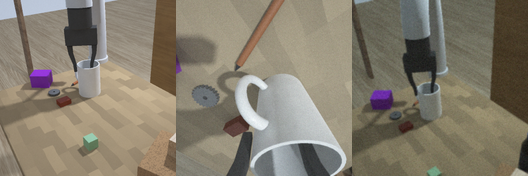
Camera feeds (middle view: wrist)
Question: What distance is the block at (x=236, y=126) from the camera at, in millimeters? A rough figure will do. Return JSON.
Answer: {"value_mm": 192}

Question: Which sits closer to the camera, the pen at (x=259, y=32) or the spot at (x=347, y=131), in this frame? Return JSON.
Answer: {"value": "pen at (x=259, y=32)"}

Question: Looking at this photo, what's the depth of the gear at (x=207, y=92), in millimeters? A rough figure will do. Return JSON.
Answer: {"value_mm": 166}

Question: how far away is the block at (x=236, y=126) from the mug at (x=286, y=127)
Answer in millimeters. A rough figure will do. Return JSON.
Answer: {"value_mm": 142}

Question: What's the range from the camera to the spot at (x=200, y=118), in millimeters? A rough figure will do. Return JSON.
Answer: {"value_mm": 208}

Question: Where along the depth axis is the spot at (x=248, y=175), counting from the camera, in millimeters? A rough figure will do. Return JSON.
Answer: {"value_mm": 342}

